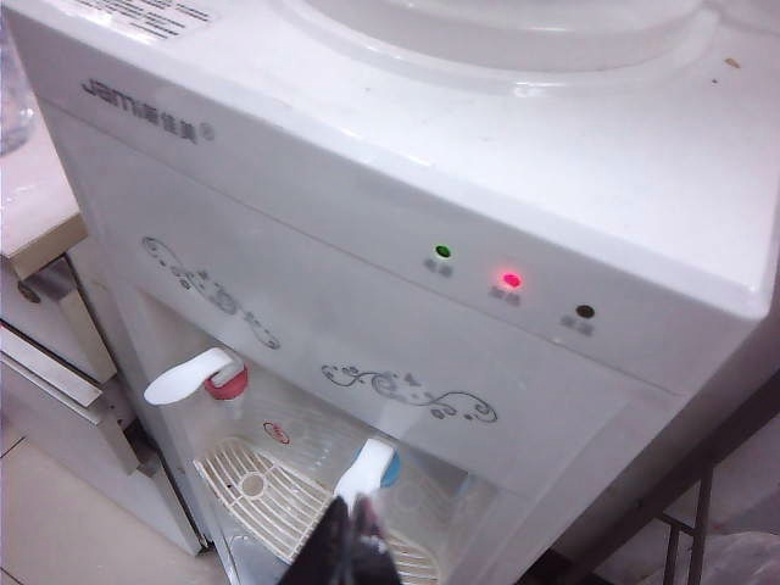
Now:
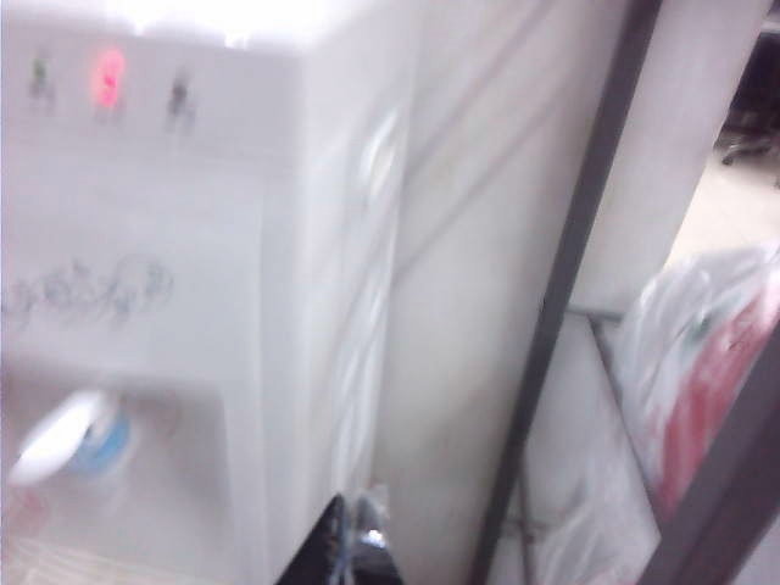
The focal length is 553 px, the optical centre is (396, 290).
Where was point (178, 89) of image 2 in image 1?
[585, 309]
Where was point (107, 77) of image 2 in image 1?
[510, 279]
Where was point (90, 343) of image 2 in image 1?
[397, 422]
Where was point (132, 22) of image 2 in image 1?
[563, 252]
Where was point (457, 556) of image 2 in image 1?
[588, 517]
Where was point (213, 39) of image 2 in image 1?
[648, 290]
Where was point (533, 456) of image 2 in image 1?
[708, 482]
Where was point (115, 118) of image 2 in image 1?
[503, 308]
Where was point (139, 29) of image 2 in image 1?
[568, 259]
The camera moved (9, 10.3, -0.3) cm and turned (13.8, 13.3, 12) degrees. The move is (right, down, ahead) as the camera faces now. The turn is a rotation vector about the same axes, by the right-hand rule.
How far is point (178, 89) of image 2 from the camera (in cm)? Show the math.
Same point in image 1: (585, 309)
Lens distortion: small
Without the rotation = (585, 309) rotated by (-13.8, -13.3, -12) degrees = (467, 415)
Disparity in y = 415 - 89 = 326 px
Pixels from centre = 415 - 290 = 125 px
Depth = (focal length * move down - pixels from centre * move ahead) / disparity = (553 * 10.3 - 125 * (-0.3)) / 326 = (5695.9 - (-37.5)) / 326 = 5733.4 / 326 = 17.6 cm
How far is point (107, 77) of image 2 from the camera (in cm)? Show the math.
Same point in image 1: (510, 279)
Lens distortion: small
Without the rotation = (510, 279) rotated by (-13.8, -13.3, -12) degrees = (391, 402)
Disparity in y = 402 - 77 = 325 px
Pixels from centre = 402 - 290 = 112 px
Depth = (focal length * move down - pixels from centre * move ahead) / disparity = (553 * 10.3 - 112 * (-0.3)) / 325 = (5695.9 - (-33.6)) / 325 = 5729.5 / 325 = 17.6 cm
